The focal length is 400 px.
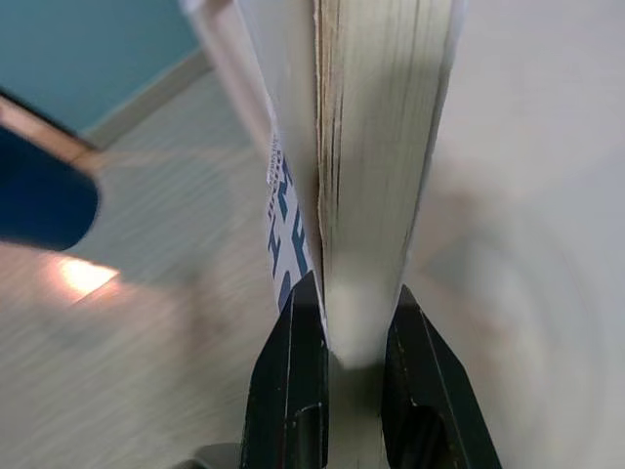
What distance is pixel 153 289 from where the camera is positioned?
0.91 meters

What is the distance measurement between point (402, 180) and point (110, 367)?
96.8 centimetres

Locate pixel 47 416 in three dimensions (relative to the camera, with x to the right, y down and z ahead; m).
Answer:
(-0.575, 0.407, 0.855)

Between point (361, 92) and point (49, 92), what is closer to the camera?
point (361, 92)

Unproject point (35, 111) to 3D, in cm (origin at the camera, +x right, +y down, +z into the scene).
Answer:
(-63.3, -26.8, 90.1)

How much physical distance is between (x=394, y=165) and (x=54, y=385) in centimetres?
106.7

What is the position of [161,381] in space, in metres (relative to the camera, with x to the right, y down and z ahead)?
(-0.314, 0.317, 0.819)

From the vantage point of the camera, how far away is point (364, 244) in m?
0.06

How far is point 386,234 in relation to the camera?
0.06 m

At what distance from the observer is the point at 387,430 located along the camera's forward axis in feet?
0.24

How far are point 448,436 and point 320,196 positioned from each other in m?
0.04

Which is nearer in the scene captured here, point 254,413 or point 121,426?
point 254,413

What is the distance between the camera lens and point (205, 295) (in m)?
0.87

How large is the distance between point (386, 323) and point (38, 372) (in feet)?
3.57

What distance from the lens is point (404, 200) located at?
6.2 centimetres

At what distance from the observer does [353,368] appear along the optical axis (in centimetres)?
7.5

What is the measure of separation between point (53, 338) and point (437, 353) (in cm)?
108.5

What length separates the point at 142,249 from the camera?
3.152 feet

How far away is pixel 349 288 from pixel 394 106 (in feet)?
0.10

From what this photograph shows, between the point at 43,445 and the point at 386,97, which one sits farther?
the point at 43,445

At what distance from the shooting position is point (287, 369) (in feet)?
0.21
